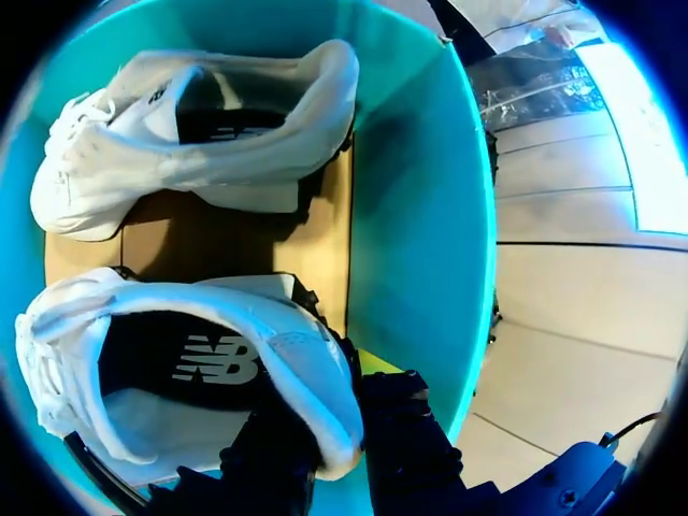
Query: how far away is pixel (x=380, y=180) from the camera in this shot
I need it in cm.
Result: Judging by eye, pixel (x=380, y=180) is 15.8 cm from the camera.
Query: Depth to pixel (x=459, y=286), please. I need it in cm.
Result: Pixel (x=459, y=286) is at a depth of 9.5 cm.
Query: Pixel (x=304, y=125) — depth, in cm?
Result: Pixel (x=304, y=125) is at a depth of 8.3 cm.
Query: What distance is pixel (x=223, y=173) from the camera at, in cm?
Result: The depth of pixel (x=223, y=173) is 9.2 cm.
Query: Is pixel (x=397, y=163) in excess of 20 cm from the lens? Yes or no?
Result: No
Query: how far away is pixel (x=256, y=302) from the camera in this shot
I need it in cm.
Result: In camera coordinates, pixel (x=256, y=302) has a depth of 8.5 cm.
